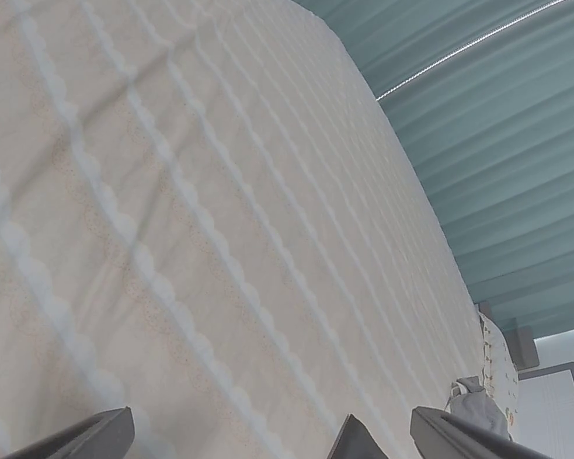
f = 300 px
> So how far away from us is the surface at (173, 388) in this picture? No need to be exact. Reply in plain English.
I'd say 19 centimetres.
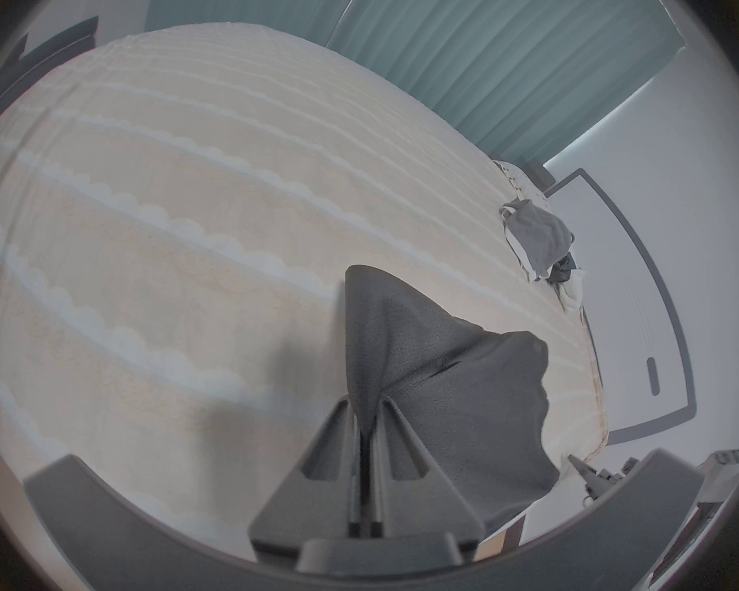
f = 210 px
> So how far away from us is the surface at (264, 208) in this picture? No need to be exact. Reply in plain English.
I'd say 14 centimetres.
